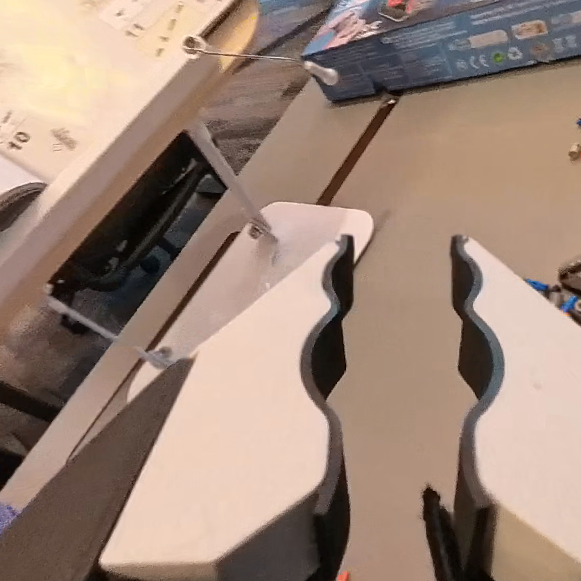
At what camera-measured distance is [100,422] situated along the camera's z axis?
20.82 inches

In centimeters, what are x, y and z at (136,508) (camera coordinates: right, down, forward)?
(-1.8, 2.7, 7.4)

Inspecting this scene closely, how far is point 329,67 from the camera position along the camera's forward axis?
57.0 centimetres

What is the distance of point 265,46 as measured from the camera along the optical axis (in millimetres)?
3131

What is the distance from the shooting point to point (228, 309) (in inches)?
19.26

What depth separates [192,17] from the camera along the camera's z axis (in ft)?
1.223

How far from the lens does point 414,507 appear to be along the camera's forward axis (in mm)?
282

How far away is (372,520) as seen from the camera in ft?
0.966

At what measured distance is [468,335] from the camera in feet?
0.322

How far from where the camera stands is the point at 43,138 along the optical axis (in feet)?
1.150

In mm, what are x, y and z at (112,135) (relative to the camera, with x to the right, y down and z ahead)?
(-92, -86, 342)

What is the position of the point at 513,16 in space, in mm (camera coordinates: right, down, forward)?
(174, -210, 405)
